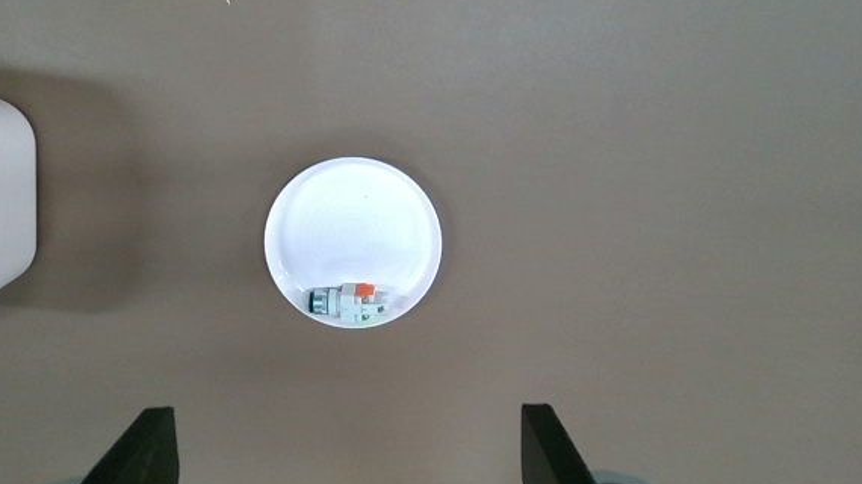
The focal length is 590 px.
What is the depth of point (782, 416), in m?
0.657
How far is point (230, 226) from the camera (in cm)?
62.8
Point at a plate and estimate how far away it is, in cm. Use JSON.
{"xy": [351, 221], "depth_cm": 61.9}
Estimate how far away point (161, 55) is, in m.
0.593
